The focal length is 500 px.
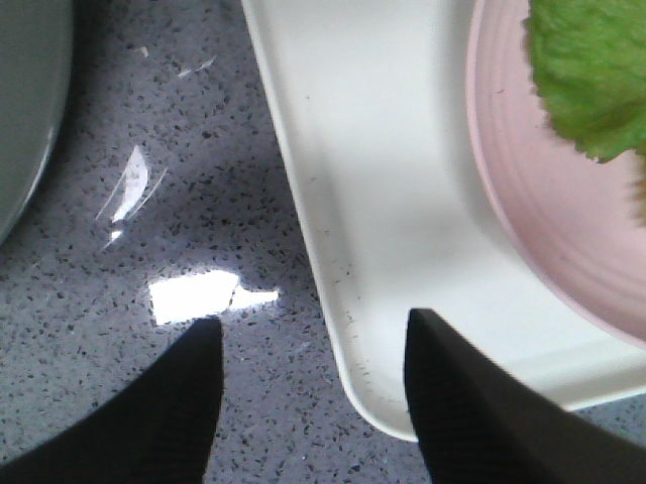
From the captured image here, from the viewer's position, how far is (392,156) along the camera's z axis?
18.6cm

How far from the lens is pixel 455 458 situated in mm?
88

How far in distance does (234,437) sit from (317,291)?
68 mm

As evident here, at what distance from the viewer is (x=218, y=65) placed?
0.606 feet

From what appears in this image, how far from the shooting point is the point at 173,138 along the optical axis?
0.188m

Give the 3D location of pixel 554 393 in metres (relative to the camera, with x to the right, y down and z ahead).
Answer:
(0.093, 0.065, 0.190)

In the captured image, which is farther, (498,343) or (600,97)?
(498,343)

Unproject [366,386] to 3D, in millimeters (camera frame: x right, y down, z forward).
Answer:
(22, 63, 190)

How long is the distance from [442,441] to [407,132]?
118 mm

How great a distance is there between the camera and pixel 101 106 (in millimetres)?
187

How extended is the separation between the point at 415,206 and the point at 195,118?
8.9 centimetres

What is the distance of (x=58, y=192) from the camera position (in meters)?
0.191

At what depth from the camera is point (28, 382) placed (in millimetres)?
200

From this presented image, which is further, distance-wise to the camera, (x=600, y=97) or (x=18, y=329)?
(x=18, y=329)

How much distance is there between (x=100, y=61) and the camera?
0.185 metres

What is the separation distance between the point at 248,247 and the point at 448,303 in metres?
0.080

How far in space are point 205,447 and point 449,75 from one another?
0.146 metres

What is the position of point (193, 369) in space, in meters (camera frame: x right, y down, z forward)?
(-0.022, 0.027, 0.092)

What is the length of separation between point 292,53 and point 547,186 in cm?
10.5

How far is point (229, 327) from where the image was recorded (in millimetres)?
195
